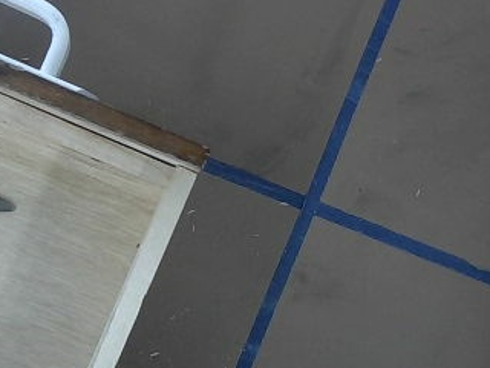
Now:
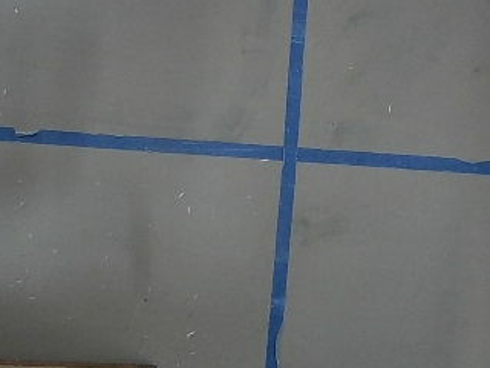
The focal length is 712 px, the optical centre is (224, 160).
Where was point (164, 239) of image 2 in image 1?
hidden
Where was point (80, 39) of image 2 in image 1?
[142, 25]
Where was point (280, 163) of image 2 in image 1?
[298, 211]
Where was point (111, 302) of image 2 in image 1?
hidden
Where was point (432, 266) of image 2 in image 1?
[410, 357]
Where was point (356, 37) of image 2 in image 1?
[408, 113]
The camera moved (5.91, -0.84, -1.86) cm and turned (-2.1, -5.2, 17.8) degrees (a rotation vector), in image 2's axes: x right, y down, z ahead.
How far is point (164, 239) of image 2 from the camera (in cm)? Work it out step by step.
Same point in image 1: hidden, so can't triangulate
Depth by eye: about 49.3 cm
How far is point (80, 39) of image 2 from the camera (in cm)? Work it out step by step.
Same point in image 1: (142, 25)
Lens distortion: small
Without the rotation = (142, 25) rotated by (2.1, 5.2, -17.8) degrees = (164, 21)
Parallax in x = 164 - 80 = 84 px
Pixels from centre = 164 - 224 = -60 px
Depth = (focal length * move right - pixels from centre * move ahead) / parallax = (712 * 5.91 - (-60) * (-1.86)) / 84 = (4207.92 - 111.6) / 84 = 4096.32 / 84 = 48.8 cm
